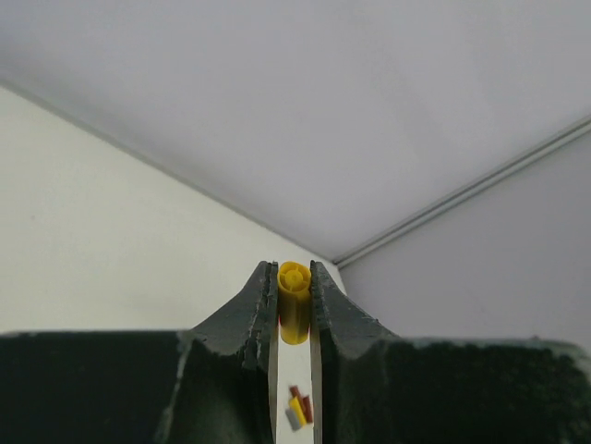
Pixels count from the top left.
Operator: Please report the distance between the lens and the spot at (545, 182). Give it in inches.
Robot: It's 32.5 inches away.
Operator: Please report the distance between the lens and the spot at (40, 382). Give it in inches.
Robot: It's 1.2 inches away.
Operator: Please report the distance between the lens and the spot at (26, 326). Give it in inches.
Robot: It's 12.9 inches away.
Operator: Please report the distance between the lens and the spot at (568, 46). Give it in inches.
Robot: It's 25.1 inches away.
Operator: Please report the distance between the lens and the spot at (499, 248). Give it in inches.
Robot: It's 32.9 inches away.
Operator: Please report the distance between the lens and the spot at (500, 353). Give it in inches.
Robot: It's 1.3 inches away.
